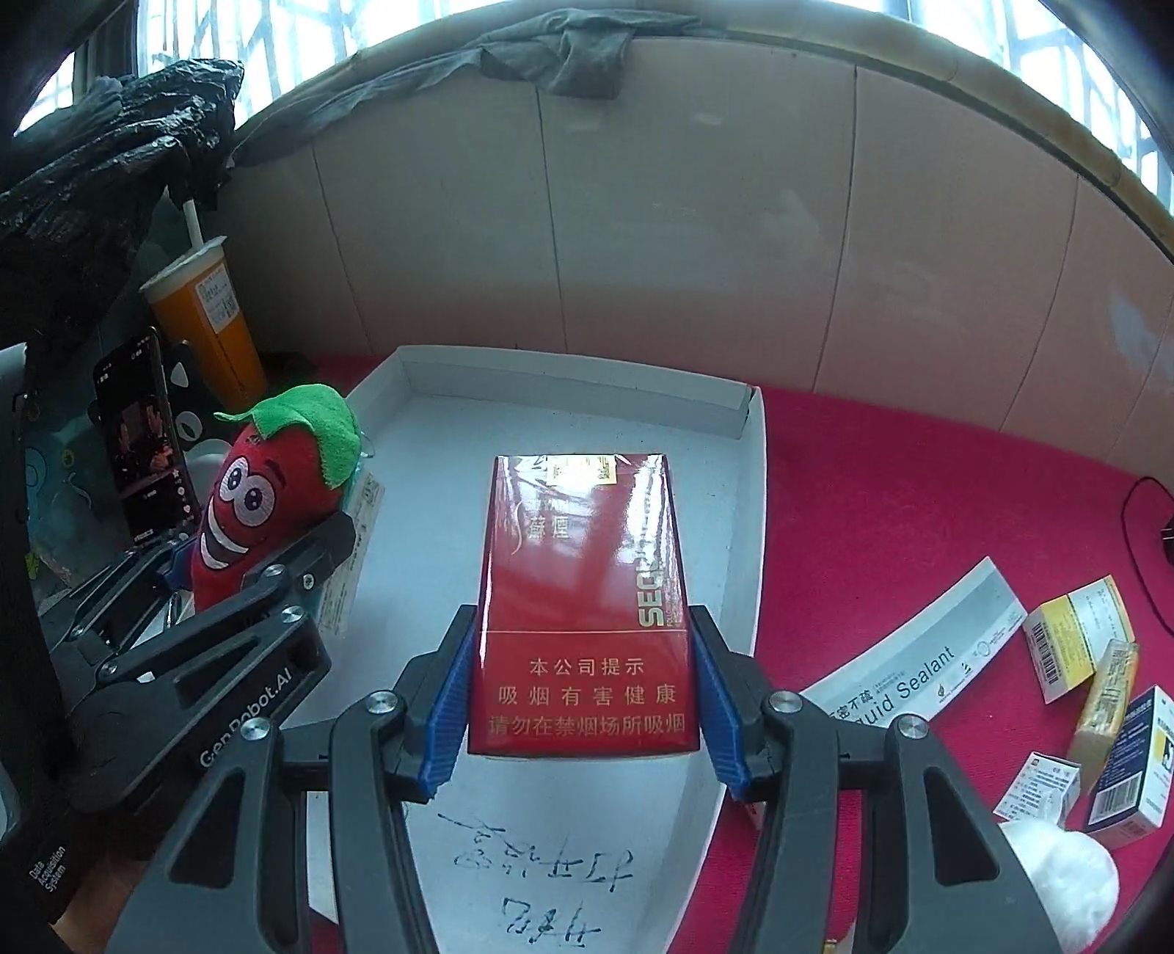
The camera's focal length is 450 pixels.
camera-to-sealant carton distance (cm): 14.0
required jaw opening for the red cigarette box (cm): 5.2
